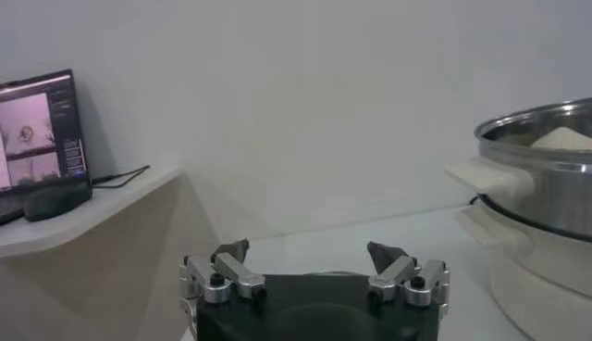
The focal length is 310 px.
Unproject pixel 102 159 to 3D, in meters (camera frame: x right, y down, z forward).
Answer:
(-0.464, -0.028, 0.717)

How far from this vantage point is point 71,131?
2.144ft

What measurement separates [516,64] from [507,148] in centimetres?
41.5

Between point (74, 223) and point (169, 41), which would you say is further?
point (169, 41)

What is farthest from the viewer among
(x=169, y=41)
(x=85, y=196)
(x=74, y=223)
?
(x=169, y=41)

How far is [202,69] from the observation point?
0.640 metres

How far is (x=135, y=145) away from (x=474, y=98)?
73.4 centimetres

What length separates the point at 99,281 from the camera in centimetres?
79.2

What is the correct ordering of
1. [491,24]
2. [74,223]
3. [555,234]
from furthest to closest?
[491,24] > [74,223] > [555,234]

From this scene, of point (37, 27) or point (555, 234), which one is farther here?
point (37, 27)

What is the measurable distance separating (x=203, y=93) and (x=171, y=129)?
0.112 metres

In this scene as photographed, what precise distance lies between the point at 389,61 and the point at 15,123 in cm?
82.3

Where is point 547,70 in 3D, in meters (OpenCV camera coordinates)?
(0.476, -0.192, 0.574)

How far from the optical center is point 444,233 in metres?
0.554

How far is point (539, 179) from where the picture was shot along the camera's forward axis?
0.826ft

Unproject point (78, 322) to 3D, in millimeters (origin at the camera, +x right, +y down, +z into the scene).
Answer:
(-605, 415, 829)

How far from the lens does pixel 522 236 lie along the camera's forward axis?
278mm

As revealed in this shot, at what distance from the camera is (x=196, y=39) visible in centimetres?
62.7

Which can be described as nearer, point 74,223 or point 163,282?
point 74,223

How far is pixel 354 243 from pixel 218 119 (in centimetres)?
38.5

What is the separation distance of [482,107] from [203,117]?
0.575 metres

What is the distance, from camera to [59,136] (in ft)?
2.157

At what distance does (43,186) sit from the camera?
0.662 m
